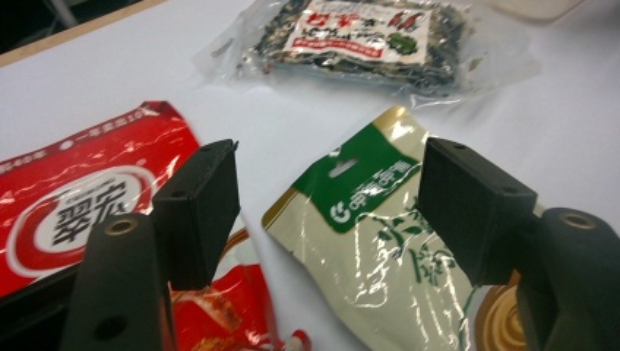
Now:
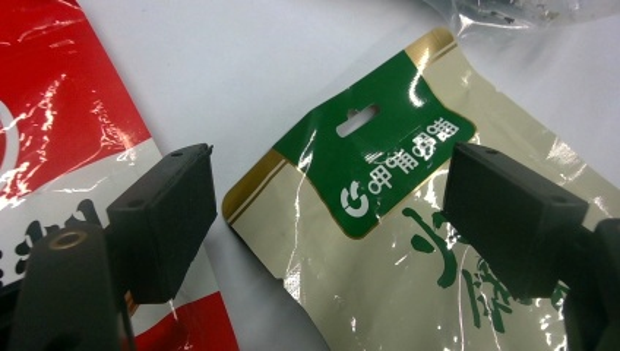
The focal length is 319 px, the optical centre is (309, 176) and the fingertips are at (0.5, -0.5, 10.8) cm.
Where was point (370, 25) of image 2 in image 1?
[354, 109]
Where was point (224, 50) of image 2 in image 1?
[263, 135]
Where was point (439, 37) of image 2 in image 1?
[397, 111]
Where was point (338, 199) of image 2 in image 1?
[329, 212]
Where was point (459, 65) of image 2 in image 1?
[412, 127]
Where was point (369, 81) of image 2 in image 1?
[350, 143]
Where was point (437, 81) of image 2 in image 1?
[397, 138]
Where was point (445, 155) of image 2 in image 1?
[401, 183]
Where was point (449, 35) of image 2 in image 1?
[404, 110]
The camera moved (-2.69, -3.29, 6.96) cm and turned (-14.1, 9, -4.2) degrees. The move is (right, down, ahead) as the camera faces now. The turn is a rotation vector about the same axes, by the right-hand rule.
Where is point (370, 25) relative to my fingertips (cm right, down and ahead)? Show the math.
Same point in image 1: (354, 109)
Lens distortion: small
Corrected for the turn = (354, 109) rotated by (14.1, -9, 4.2) degrees = (313, 24)
Shift in x = 313 - 370 = -57 px
Pixels from centre = 313 - 309 = 4 px
Depth = (focal length × move right - pixels from centre × move ahead) / shift = (319 × (-2.69) - 4 × 6.96) / (-57) = (-858.11 - 27.84) / (-57) = -885.95 / (-57) = 15.5 cm
Right of the camera = (x - centre x) × depth / focal length = (370 - 309) × 15.5 / 319 = 3.0 cm
Down from the camera = (y - centre y) × depth / focal length = (25 - 176) × 15.5 / 319 = -7.3 cm
Offset = (right, down, depth) - fingertips = (3.0, -7.3, 15.5) - (0.5, -0.5, 10.8) = (2.5, -6.8, 4.7) cm
Between the fingers? no
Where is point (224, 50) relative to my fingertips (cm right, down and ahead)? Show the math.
Same point in image 1: (263, 135)
Lens distortion: small, but the shift is too small to rely on once the turn is undone
Depth by eye ≈ 13.7 cm
Right of the camera = (x - centre x) × depth / focal length = (224 - 309) × 13.7 / 319 = -3.7 cm
Down from the camera = (y - centre y) × depth / focal length = (50 - 176) × 13.7 / 319 = -5.4 cm
Offset = (right, down, depth) - fingertips = (-3.7, -5.4, 13.7) - (0.5, -0.5, 10.8) = (-4.2, -4.9, 2.9) cm
Between the fingers? no
